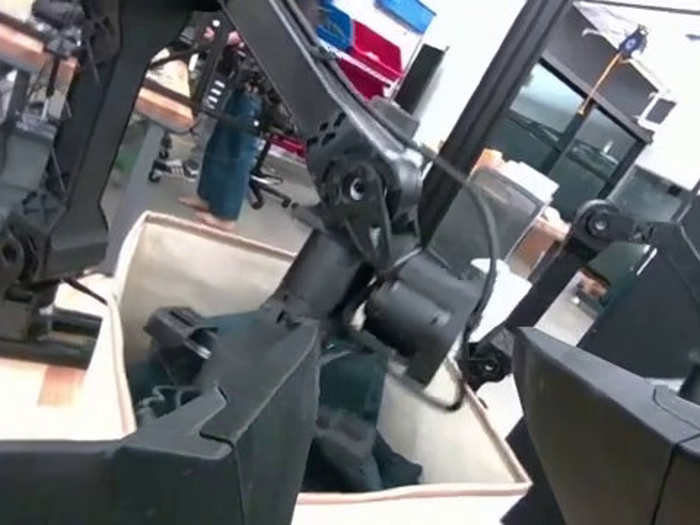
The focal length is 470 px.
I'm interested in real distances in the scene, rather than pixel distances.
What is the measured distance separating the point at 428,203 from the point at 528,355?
1.472ft

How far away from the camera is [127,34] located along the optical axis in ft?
1.235

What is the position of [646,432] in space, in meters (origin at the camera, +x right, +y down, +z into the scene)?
(0.038, 0.022, 0.059)

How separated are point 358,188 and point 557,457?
259 millimetres

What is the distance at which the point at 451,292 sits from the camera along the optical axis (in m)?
0.339

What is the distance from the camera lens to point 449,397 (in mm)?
408

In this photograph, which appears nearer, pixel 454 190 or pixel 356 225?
pixel 356 225

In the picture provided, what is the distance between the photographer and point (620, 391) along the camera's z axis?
0.069 meters

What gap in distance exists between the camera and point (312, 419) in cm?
9.4

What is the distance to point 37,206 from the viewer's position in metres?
0.447

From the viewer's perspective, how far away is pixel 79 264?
0.475 m

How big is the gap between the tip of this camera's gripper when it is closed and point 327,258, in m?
0.232

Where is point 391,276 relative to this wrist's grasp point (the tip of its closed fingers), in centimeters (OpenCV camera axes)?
(1.5, -1.0, 22.9)

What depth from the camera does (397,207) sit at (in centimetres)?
33.1

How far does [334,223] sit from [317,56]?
0.131 meters

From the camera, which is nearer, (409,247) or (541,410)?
(541,410)

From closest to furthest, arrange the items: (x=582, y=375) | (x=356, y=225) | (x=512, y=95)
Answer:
1. (x=582, y=375)
2. (x=356, y=225)
3. (x=512, y=95)

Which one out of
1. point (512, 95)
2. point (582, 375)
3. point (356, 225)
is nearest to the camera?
point (582, 375)

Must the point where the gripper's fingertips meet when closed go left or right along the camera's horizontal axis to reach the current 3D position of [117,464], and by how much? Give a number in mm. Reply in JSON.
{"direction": "left", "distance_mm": 33}

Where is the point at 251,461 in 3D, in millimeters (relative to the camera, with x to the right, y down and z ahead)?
(-13, 27, 64)

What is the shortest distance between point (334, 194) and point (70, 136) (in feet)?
0.823

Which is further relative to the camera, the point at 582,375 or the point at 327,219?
the point at 327,219

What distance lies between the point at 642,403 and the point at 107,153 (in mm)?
460

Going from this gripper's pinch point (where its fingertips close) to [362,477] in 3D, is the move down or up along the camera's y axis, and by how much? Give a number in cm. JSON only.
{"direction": "down", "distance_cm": 12.5}

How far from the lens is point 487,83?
486 mm

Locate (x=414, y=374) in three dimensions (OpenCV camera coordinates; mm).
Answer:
(47, 80, 337)
